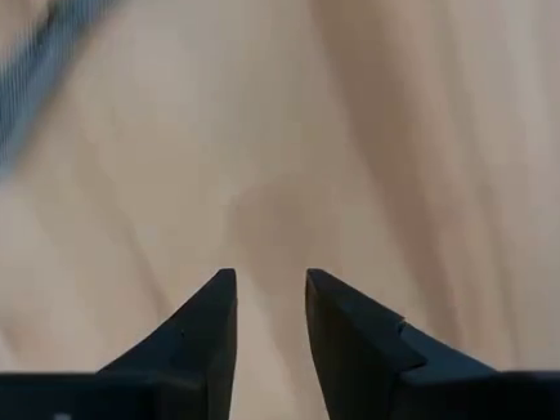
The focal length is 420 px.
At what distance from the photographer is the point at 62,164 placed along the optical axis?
0.19 m

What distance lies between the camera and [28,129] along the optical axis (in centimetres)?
18.5

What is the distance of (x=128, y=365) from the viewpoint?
5.8cm

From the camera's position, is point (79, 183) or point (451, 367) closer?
point (451, 367)

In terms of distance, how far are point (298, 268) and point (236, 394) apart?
0.285 ft

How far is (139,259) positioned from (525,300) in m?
0.21

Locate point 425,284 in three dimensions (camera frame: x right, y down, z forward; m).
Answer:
(0.076, 0.039, 0.227)

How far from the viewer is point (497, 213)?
219 mm

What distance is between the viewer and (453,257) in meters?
0.22

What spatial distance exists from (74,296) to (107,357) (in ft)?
0.13

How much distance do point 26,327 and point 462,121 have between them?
0.25 meters

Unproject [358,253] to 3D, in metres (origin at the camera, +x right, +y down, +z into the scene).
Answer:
(0.039, 0.022, 0.219)

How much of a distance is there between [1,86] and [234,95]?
106 millimetres

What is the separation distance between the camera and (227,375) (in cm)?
7.9

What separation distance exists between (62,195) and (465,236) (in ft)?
0.67

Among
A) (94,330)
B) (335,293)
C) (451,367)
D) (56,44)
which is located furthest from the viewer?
(94,330)

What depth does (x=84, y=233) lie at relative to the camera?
7.99 inches

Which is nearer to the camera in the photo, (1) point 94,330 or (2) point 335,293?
(2) point 335,293

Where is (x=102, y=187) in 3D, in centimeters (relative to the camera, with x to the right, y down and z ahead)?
(-8.7, -1.1, 19.7)

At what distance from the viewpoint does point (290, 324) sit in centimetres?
22.8

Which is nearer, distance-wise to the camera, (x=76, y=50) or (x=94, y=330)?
(x=76, y=50)

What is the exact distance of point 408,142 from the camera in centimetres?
20.4

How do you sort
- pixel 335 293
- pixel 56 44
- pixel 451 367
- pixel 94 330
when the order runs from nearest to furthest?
1. pixel 451 367
2. pixel 335 293
3. pixel 56 44
4. pixel 94 330
